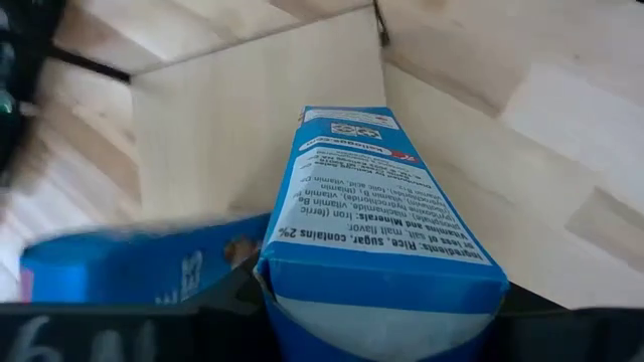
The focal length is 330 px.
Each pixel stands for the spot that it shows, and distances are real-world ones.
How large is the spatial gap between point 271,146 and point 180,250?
9.9 centimetres

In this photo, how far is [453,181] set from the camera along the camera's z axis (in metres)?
0.22

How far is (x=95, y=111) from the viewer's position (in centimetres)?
32.1

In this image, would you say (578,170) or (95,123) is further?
(95,123)

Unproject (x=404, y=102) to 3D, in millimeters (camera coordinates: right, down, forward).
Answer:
(56, -57, 228)

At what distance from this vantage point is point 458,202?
21.9 centimetres

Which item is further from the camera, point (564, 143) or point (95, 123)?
point (95, 123)

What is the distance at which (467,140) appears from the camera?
0.709ft

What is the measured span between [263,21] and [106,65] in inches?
4.75

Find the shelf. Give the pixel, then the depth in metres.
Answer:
[252, 131], 0.216 metres

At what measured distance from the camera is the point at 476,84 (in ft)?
0.70

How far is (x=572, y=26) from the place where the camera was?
0.643 feet

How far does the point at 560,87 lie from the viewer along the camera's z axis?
19.9 centimetres

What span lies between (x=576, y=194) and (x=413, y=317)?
0.20 meters

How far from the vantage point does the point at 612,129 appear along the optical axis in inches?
7.54

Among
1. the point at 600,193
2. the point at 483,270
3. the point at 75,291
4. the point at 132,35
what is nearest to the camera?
the point at 483,270

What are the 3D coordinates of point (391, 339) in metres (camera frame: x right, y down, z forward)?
(0.013, 0.029, 0.061)

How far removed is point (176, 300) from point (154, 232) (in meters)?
0.03
